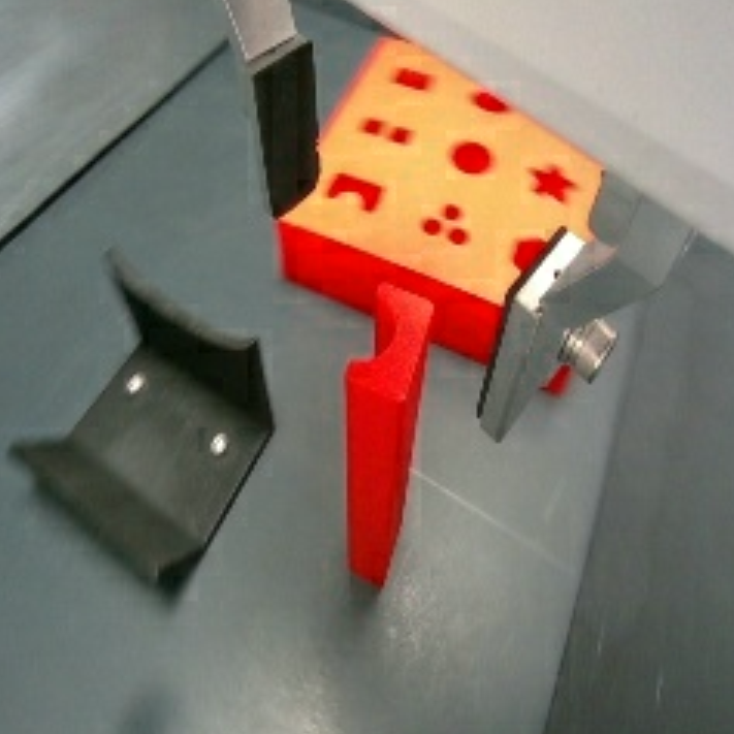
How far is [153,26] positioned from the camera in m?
0.516

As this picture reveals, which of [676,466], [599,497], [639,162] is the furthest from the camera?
[599,497]

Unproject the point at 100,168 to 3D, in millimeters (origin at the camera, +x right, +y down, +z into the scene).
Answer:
(-259, -145, 467)

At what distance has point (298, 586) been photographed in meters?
0.287

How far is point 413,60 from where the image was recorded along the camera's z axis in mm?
468

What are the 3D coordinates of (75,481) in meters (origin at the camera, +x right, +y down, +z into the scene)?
(-0.174, 0.052, 0.285)

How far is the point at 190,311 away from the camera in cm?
38.5

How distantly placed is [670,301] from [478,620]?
0.779 ft

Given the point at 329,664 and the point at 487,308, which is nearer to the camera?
the point at 329,664

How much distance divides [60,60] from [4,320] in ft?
0.676

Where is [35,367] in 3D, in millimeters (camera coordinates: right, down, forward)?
(-249, 0, 358)

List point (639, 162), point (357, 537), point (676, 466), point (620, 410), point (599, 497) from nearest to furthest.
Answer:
1. point (639, 162)
2. point (357, 537)
3. point (676, 466)
4. point (599, 497)
5. point (620, 410)

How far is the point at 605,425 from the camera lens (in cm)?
34.2

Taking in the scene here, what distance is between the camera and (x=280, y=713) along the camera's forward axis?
0.840ft

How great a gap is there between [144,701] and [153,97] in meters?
0.443

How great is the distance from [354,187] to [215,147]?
187 millimetres

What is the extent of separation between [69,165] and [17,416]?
0.204 meters

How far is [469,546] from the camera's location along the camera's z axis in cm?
30.0

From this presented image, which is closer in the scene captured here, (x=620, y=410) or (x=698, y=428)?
(x=698, y=428)

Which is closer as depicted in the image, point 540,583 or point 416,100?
point 540,583

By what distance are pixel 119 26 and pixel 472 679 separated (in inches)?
21.75

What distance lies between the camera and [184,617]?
27.8 centimetres

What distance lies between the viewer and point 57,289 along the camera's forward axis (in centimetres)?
39.3
